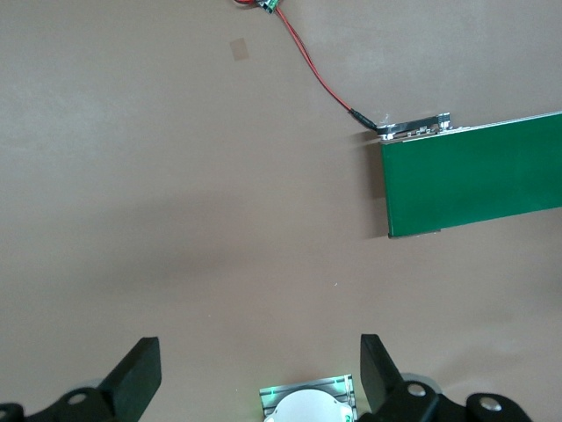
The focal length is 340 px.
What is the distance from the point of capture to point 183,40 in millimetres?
522

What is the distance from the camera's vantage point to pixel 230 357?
0.680m

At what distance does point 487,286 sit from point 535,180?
0.229 m

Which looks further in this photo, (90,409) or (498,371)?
(498,371)

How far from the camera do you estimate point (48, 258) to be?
24.03 inches

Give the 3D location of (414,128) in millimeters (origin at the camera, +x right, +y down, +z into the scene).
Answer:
(199, -131, 517)

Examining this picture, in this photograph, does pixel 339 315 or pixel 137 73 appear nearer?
pixel 137 73

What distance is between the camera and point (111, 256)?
614mm

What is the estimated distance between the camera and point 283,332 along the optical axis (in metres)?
0.668

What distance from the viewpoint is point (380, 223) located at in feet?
2.011

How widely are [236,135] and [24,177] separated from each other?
367mm

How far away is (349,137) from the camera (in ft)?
1.871

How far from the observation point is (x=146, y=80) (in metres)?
0.536

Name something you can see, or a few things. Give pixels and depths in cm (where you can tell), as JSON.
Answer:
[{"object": "red wire", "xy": [312, 66]}, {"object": "belt", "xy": [474, 181], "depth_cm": 52.5}]

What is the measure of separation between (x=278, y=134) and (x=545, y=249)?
0.544m

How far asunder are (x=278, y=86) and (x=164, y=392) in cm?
63.9

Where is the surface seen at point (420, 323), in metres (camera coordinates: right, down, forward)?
(0.270, 0.216, 0.671)

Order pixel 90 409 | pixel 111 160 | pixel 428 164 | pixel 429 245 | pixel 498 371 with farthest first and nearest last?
pixel 498 371 → pixel 429 245 → pixel 111 160 → pixel 428 164 → pixel 90 409
